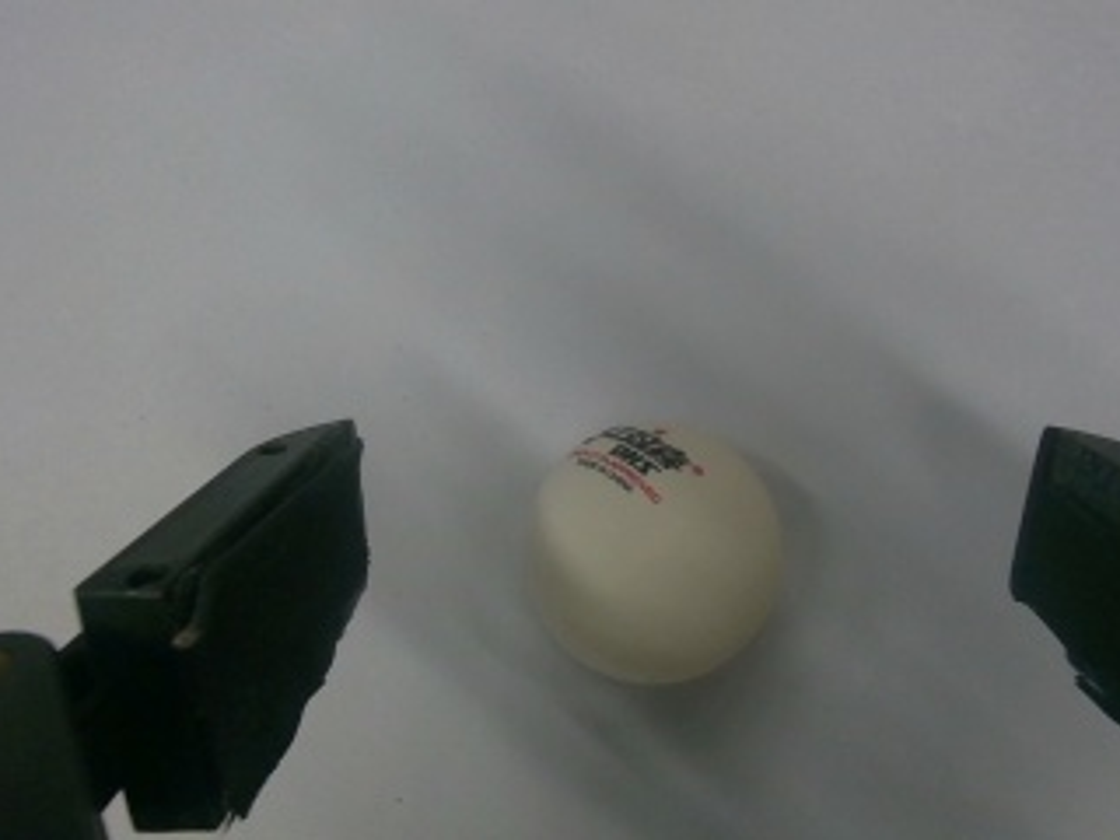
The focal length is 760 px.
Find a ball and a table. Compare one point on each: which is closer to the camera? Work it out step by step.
Ball: at (656, 554), depth ~ 10.4 cm
Table: at (607, 194), depth ~ 16.1 cm
Depths: 10.4 < 16.1
Answer: ball
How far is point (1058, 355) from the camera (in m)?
0.154
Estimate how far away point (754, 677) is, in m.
0.138
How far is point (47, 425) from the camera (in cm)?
14.6
